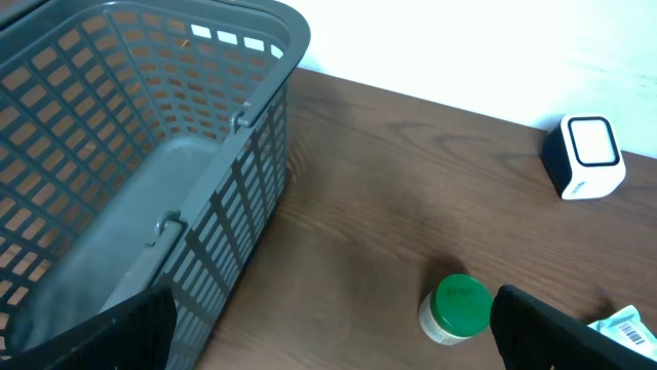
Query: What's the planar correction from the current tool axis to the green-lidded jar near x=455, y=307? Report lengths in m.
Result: Right: 0.139 metres and down: 0.215 metres.
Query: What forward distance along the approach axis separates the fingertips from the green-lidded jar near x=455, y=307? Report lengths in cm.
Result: ~20.4 centimetres.
